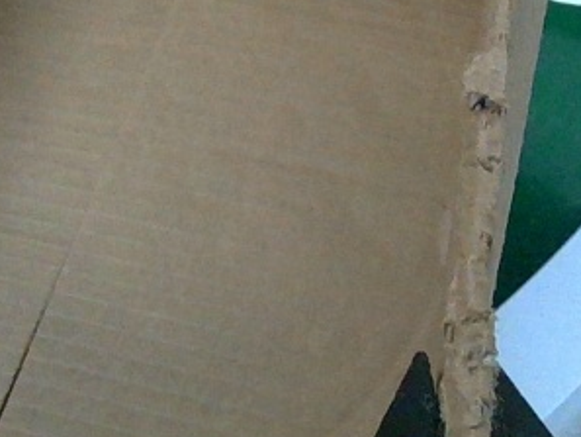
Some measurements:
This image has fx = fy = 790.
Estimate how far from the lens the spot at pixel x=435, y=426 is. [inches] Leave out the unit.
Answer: 3.0
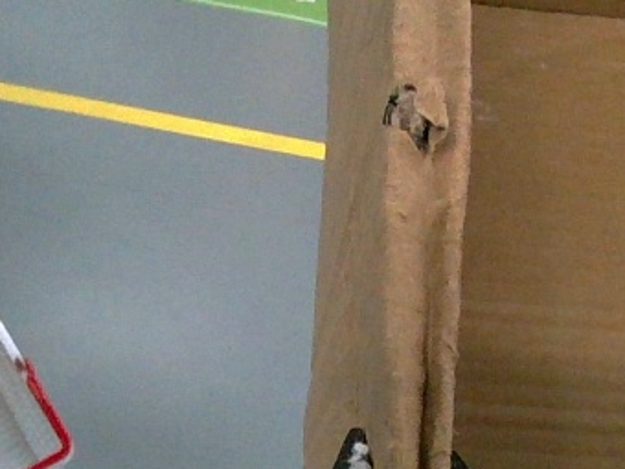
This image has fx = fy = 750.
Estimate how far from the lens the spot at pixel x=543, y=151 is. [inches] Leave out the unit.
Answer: 12.3
